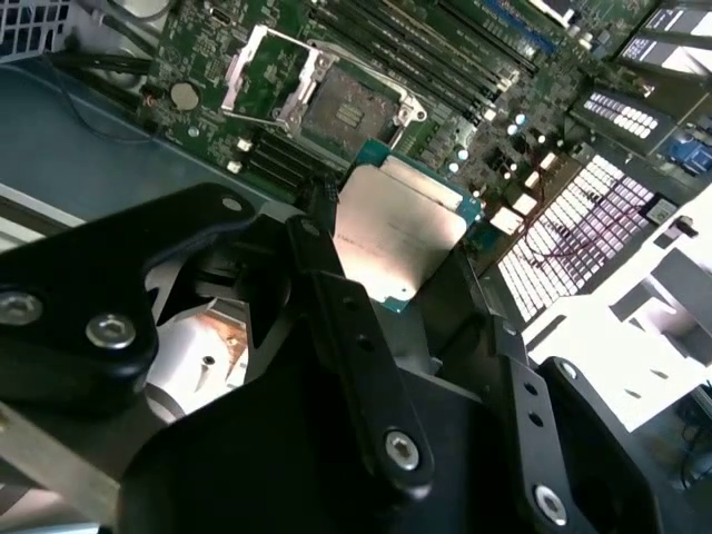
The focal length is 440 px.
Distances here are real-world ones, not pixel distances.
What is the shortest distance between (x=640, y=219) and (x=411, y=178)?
17.2 centimetres

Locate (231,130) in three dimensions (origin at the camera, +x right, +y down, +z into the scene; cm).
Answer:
(-9.7, -10.5, 34.7)

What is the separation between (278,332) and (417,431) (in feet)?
0.136

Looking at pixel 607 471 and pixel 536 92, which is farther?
pixel 536 92

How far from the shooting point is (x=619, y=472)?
8.9 centimetres

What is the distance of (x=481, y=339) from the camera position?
11.9cm

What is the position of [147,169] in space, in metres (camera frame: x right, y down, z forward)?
(-0.145, -0.066, 0.306)

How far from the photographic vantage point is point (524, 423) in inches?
3.30

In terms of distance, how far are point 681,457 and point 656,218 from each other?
2264 millimetres

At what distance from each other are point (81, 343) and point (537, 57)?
0.347m

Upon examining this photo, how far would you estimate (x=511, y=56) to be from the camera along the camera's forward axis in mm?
315

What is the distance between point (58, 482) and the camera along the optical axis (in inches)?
2.43

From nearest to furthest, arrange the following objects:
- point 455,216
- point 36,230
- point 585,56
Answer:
point 455,216 → point 36,230 → point 585,56

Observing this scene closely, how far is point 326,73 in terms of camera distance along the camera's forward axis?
320 mm

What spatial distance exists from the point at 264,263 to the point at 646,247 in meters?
0.212

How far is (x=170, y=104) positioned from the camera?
13.20 inches

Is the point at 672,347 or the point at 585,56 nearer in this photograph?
the point at 585,56

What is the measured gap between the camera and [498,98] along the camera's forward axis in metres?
0.316

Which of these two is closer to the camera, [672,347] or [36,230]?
[36,230]

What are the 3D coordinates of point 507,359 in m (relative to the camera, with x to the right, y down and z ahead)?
(0.036, 0.023, 0.104)

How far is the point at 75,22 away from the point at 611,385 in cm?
64.2

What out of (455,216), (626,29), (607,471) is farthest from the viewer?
(626,29)

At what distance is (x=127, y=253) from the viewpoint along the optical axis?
0.081m
